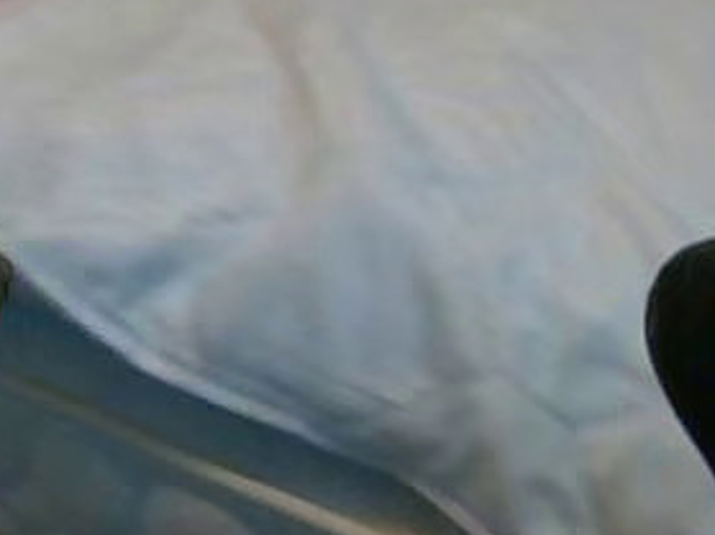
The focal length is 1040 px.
the depth at the white quilt at (454, 98) in cm? Answer in a sentence.
It's about 50.8 cm away.
Say the depth of the spot at (65, 6). In cm, please. Tell me briefly.
62.5 cm or so.
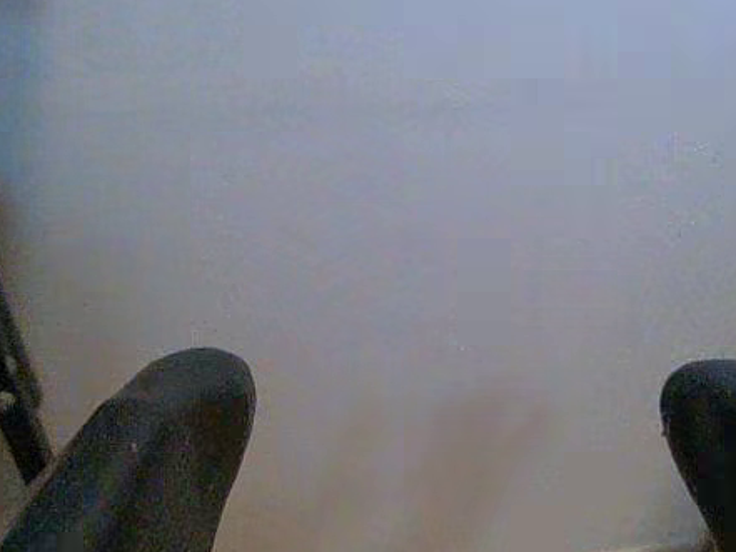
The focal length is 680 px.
the depth at the spot at (237, 42) in cm? Answer in a sentence.
It's about 41.6 cm away.
Say the depth of the spot at (486, 190). In cm, please. Tell me briefly.
50.6 cm or so.
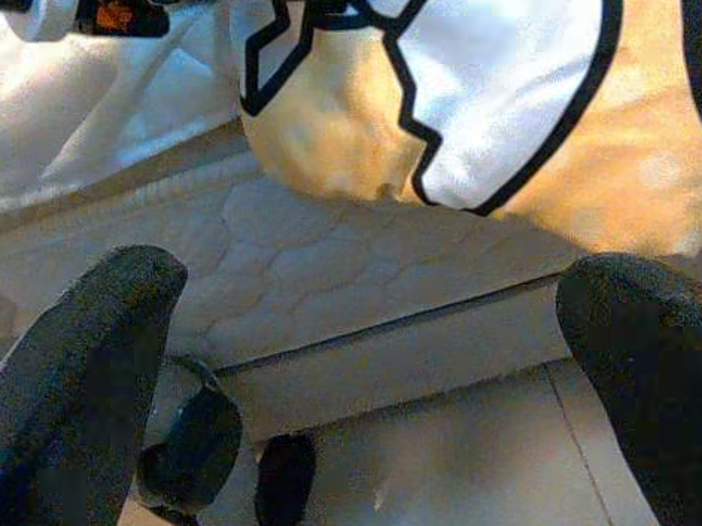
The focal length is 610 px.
the depth at the mattress at (340, 248) in cm? Answer in a sentence.
It's about 36.9 cm away.
Say the depth of the spot at (683, 300). In cm, please. Tell me briefly.
8.0 cm or so.
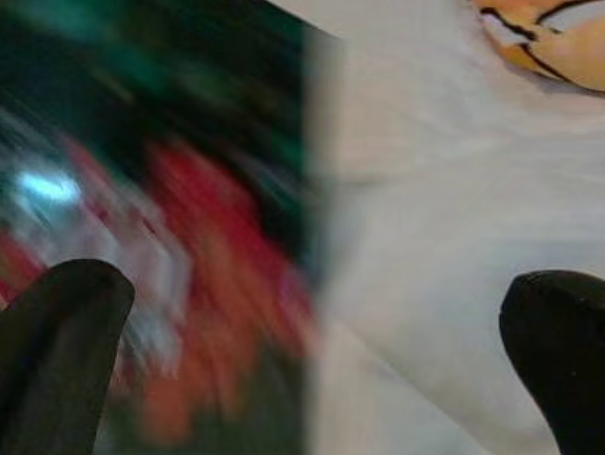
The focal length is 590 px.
the depth at the blurred cover at (149, 183) in cm? Answer in a sentence.
It's about 21.4 cm away.
Say the depth of the spot at (48, 326). In cm, please. Tell me briefly.
7.2 cm or so.
